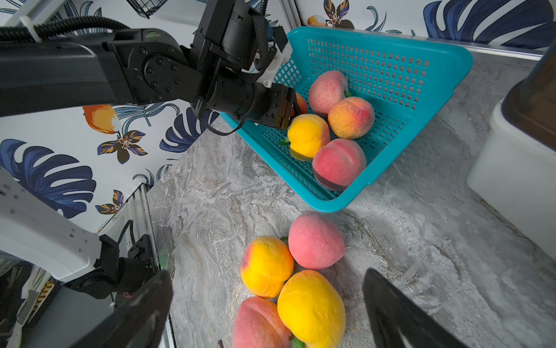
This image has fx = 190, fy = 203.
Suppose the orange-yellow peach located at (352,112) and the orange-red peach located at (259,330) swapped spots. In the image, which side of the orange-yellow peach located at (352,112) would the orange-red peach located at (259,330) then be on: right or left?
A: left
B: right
B: right
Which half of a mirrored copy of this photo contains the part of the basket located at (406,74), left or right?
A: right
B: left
B: left
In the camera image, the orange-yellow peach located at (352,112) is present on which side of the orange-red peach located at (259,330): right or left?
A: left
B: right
B: right
